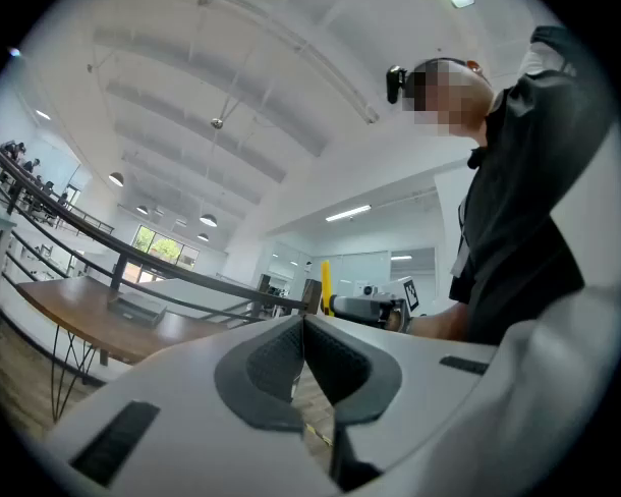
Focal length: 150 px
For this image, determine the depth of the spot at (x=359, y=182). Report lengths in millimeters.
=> 1616 millimeters
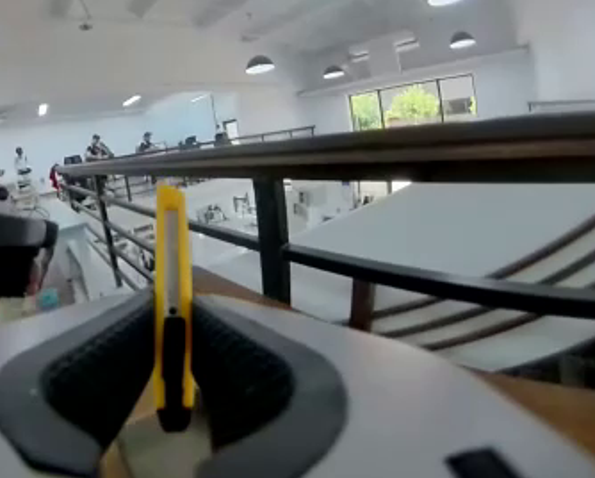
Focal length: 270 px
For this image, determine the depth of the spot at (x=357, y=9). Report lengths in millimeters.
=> 4901 millimeters
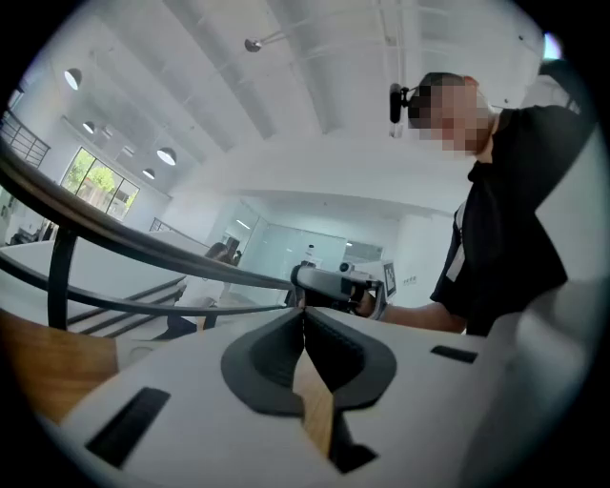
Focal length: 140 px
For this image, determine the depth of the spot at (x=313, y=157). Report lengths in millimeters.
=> 2205 millimeters
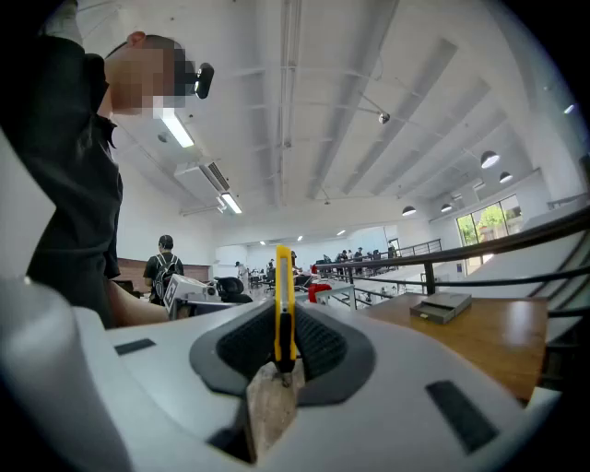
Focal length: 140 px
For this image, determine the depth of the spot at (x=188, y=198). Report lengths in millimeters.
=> 3517 millimeters
